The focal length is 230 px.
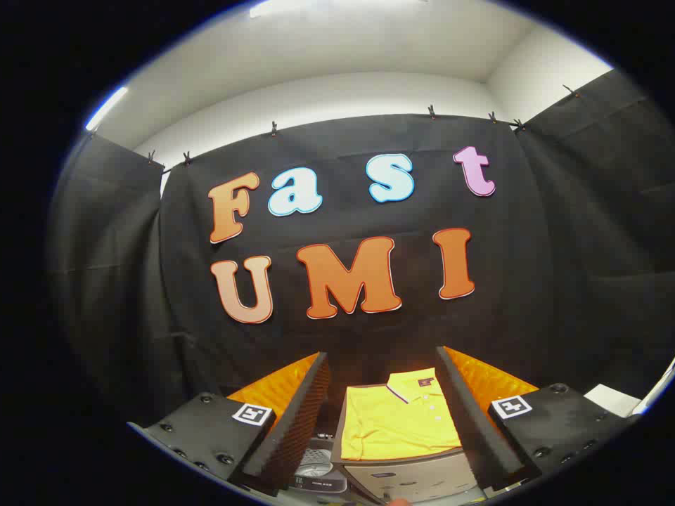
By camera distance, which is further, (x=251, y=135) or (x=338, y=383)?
(x=251, y=135)

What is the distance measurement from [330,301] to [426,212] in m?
0.566

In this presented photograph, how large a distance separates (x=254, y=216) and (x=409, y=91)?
120.2cm

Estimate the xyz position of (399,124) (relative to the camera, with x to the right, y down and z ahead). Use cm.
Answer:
(27.2, -73.6, 92.0)

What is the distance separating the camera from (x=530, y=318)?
75.9 cm

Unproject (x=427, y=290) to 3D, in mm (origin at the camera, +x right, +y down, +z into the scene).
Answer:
(356, 174, 841)

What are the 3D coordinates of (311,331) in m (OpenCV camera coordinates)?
(-0.120, 0.367, 0.883)

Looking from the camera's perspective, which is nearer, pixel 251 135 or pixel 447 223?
pixel 447 223

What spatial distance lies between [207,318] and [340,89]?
1.586 m

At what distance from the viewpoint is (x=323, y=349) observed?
876mm

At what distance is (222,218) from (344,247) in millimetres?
601

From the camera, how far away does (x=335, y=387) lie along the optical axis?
867 millimetres

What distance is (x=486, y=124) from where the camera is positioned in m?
0.883

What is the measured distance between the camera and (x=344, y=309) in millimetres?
867

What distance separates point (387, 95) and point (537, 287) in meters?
1.459

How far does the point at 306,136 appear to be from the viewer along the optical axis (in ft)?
3.124

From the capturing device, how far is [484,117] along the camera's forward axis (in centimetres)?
91.0

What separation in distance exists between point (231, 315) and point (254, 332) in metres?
0.136

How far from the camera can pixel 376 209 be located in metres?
0.882

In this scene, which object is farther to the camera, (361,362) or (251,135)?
(251,135)

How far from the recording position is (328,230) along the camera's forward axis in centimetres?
89.2
